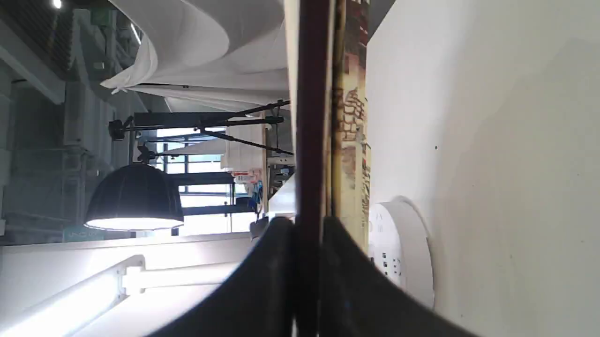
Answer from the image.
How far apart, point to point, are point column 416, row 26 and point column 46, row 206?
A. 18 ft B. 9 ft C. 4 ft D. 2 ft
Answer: A.
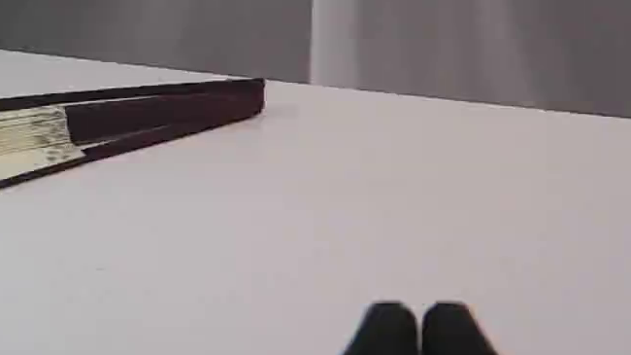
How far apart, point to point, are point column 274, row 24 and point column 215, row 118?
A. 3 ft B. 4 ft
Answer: A.
